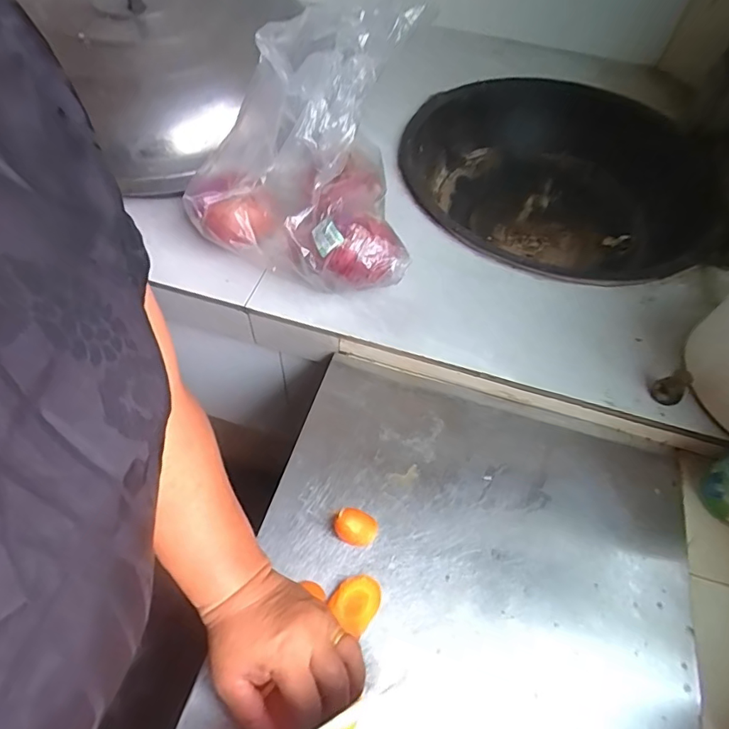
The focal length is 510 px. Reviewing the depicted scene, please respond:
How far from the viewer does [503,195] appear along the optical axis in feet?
2.944

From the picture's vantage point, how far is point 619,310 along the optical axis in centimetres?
58.2

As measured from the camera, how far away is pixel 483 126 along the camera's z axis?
0.828 m

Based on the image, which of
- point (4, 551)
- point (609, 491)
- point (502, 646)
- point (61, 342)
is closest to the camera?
point (4, 551)

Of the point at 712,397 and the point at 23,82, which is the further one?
the point at 712,397

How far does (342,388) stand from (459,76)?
0.594 metres

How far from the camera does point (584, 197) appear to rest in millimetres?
887

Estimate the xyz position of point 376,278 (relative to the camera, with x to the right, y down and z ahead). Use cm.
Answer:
(1.3, -9.1, 53.4)

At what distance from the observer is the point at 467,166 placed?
2.841ft

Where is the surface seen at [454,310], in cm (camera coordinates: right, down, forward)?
(10.4, -6.3, 58.1)

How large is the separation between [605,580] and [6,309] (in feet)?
1.608

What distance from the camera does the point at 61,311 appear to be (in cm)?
17.1

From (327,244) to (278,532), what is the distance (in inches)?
11.26

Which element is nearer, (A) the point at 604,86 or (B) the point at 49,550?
(B) the point at 49,550

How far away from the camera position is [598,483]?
1.695 ft

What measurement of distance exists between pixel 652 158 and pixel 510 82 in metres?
0.257

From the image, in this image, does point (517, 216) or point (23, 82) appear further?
point (517, 216)

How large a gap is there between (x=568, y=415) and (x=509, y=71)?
597 mm

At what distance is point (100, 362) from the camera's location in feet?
0.603

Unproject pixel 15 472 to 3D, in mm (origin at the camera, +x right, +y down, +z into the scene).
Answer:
(-106, 33, 153)

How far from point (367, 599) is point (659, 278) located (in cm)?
50.6

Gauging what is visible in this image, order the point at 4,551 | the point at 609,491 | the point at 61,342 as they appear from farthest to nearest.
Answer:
the point at 609,491 > the point at 61,342 > the point at 4,551

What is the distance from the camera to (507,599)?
1.442 ft
